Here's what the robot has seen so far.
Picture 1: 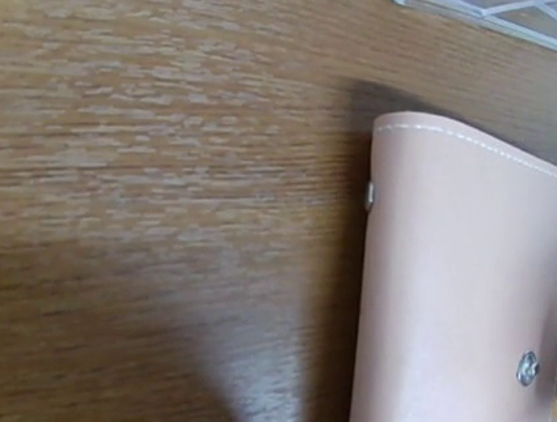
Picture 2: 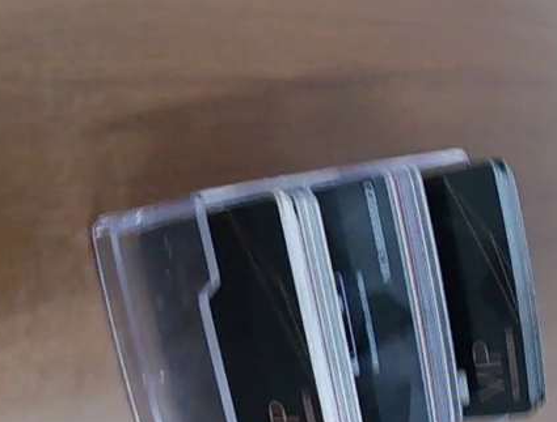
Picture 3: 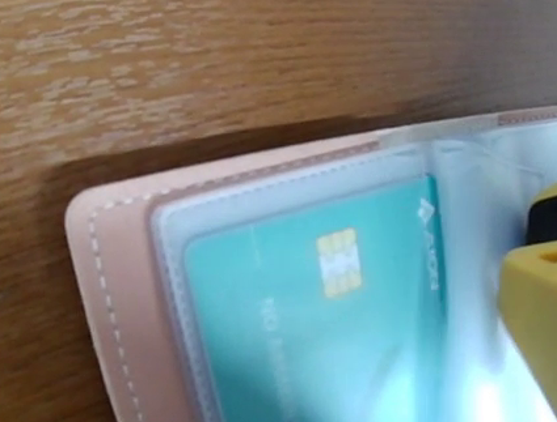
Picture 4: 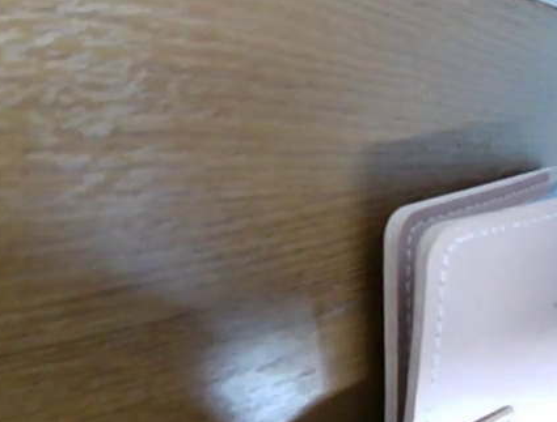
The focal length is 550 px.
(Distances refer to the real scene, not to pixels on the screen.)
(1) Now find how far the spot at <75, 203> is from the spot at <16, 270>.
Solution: 1.1 cm
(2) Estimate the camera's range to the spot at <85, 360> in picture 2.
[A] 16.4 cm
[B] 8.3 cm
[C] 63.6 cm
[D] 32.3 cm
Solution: A
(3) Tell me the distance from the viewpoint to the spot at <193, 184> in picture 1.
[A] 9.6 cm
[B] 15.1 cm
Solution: A
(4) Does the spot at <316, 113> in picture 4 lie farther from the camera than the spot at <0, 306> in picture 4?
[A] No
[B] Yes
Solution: B
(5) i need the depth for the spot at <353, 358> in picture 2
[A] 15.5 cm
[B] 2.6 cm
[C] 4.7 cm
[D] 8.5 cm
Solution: A
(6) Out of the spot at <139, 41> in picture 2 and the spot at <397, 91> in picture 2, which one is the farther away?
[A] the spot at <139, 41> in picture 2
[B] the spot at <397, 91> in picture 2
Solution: B
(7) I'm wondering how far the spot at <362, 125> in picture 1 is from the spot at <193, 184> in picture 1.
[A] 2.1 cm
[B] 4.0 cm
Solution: B
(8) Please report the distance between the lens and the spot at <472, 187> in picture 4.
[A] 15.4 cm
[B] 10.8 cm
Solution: B
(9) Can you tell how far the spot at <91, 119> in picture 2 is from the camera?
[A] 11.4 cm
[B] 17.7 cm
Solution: B
